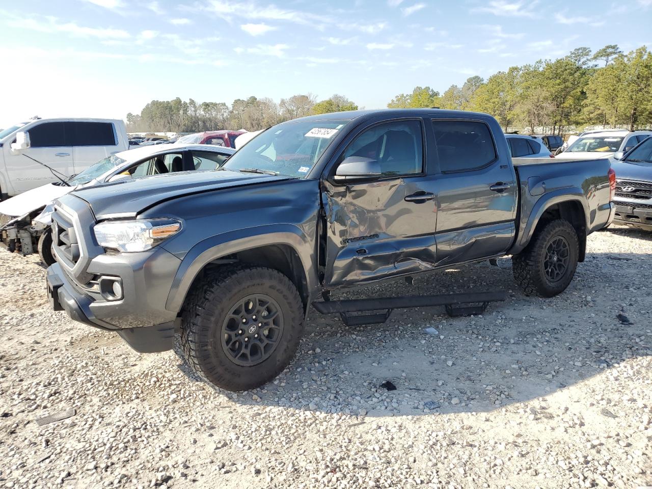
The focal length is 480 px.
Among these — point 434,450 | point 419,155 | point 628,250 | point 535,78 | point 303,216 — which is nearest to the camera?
point 434,450

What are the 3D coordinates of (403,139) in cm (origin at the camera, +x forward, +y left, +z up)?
(402, -65, 88)

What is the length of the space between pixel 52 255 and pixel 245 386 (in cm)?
353

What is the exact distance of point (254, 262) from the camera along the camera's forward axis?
3428mm

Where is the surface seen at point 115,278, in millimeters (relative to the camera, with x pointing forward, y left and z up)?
(2836, 1241, -203)

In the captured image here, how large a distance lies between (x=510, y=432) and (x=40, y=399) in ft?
10.1

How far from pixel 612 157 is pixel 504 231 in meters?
6.65

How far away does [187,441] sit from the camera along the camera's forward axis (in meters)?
2.85

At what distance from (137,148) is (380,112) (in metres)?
4.58

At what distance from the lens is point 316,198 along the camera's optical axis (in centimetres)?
345

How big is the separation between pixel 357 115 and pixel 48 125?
8.68 meters

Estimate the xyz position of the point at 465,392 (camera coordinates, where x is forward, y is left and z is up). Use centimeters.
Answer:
(339, -98, -105)

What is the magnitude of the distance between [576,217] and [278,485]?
447 centimetres

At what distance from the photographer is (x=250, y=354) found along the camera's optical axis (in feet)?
10.9

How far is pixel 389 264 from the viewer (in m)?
3.83

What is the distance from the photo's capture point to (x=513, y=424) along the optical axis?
3.02 m

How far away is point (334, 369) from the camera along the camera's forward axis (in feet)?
12.2

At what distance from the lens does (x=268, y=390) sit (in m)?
3.42

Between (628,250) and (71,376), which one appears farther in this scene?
(628,250)

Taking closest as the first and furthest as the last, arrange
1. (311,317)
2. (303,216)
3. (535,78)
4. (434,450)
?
1. (434,450)
2. (303,216)
3. (311,317)
4. (535,78)

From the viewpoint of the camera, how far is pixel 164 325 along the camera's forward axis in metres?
3.00

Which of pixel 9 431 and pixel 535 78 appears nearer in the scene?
pixel 9 431
